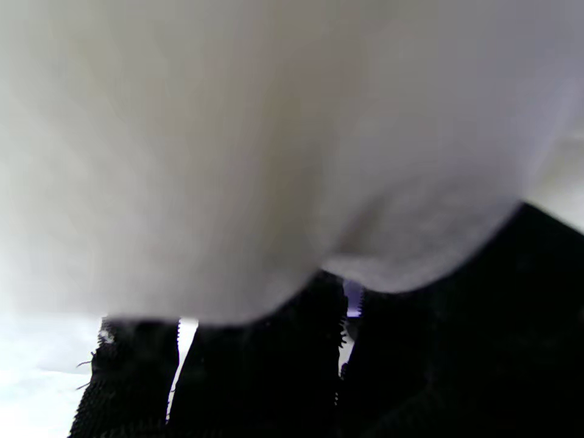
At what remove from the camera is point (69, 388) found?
1.925ft

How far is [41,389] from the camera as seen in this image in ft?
1.816

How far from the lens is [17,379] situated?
0.521 metres

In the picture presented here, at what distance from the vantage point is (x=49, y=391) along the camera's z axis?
0.562 m

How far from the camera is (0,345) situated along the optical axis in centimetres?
49.2
